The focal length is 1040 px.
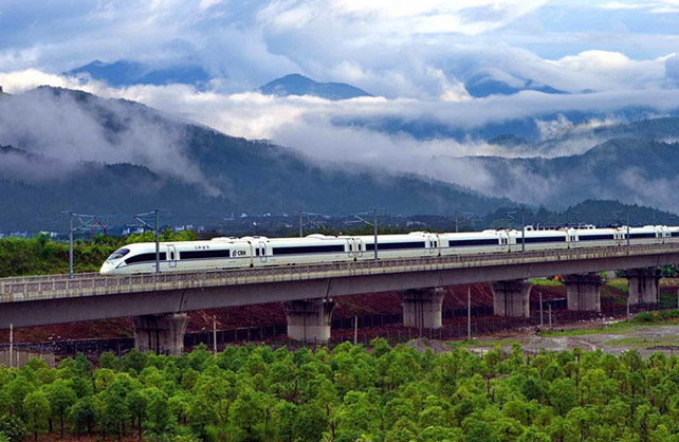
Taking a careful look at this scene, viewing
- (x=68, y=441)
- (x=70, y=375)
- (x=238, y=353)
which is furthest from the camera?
(x=238, y=353)

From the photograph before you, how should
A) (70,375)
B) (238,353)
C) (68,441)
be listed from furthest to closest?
1. (238,353)
2. (70,375)
3. (68,441)

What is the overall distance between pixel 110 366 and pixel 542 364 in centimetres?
3175

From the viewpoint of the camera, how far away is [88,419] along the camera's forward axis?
55742 mm

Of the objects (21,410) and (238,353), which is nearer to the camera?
(21,410)

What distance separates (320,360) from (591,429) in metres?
28.8

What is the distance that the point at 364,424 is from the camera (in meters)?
54.4

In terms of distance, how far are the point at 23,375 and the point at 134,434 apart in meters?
8.38

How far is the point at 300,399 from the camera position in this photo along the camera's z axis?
63804mm

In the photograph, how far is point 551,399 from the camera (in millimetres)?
63173

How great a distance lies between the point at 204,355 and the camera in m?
76.6

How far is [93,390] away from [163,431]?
820 cm

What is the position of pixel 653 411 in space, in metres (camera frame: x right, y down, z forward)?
(17.74, 10.80, 59.32)

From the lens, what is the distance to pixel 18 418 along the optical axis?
54.2 metres

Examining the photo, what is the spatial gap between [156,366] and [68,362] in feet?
23.7

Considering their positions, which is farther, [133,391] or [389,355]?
[389,355]

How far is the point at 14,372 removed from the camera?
63.8 m

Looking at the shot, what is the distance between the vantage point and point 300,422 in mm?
55148

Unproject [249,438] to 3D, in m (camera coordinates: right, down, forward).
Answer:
(-4.84, 11.62, 55.53)

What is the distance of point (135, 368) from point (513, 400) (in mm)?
27891

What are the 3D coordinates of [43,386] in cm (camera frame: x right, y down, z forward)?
(-1690, 946, 5905)

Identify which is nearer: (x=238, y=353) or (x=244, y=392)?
(x=244, y=392)

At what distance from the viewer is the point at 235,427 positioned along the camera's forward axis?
55.4 meters
